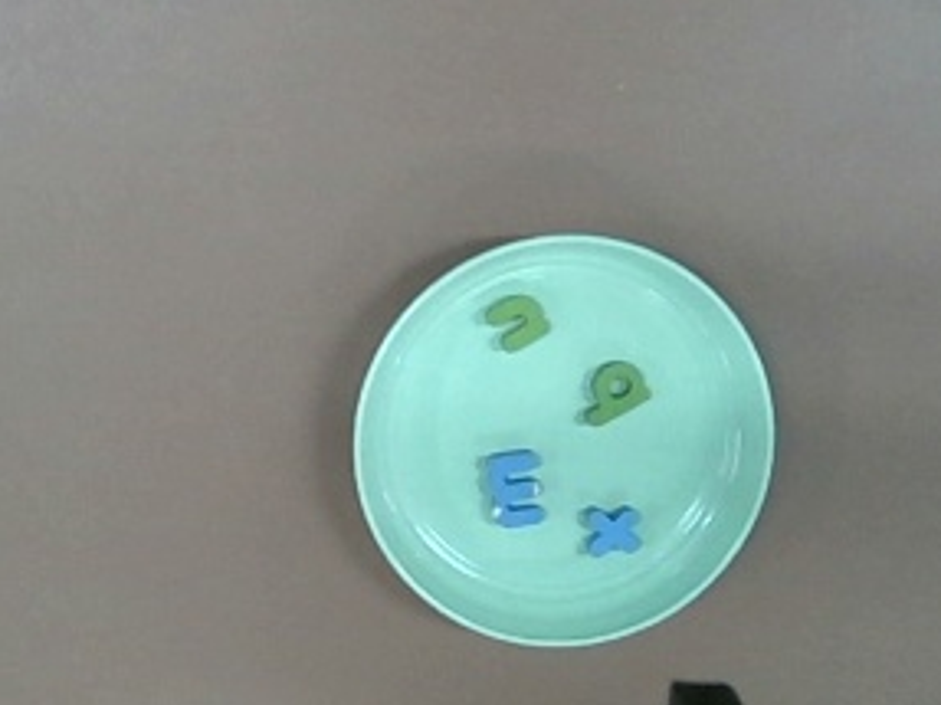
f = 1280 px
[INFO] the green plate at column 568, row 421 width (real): 19.9 centimeters.
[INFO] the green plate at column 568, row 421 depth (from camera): 62.0 centimeters.
